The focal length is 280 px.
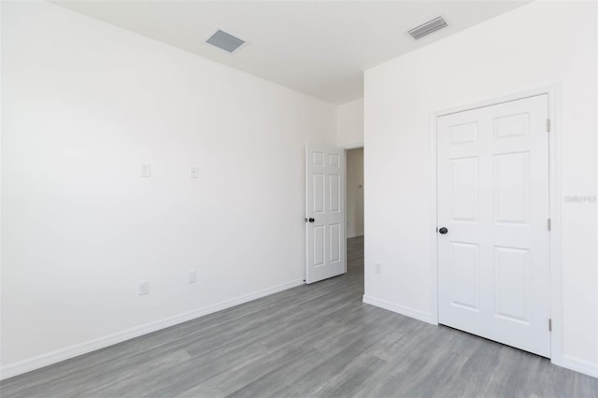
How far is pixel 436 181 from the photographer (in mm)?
2814

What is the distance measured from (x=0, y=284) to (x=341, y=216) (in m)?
3.88

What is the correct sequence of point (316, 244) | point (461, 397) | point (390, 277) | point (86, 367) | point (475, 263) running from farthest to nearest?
point (316, 244) → point (390, 277) → point (475, 263) → point (86, 367) → point (461, 397)

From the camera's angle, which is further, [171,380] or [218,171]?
[218,171]

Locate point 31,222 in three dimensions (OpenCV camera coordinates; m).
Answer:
(-2.09, 0.19, 2.15)

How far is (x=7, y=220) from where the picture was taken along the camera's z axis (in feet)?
6.77

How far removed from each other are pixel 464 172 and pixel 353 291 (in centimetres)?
210

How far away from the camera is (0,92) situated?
6.64ft

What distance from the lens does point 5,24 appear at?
204 cm

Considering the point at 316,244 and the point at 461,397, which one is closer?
the point at 461,397

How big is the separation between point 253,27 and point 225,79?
2.95ft

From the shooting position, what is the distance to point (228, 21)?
8.10ft

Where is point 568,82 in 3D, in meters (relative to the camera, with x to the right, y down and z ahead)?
(2.05, -0.88, 2.09)

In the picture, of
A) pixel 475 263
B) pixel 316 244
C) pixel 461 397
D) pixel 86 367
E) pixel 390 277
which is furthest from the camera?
pixel 316 244

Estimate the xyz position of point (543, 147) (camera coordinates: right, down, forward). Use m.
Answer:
(1.95, -0.41, 2.20)

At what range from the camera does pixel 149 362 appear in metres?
2.22

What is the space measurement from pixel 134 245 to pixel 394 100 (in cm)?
313

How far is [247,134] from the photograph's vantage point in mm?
3516

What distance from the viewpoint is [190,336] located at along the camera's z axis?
104 inches

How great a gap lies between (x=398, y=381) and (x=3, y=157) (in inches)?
130

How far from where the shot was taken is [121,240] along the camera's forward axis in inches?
101

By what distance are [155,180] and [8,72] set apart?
4.18ft

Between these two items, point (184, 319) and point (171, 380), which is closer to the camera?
point (171, 380)
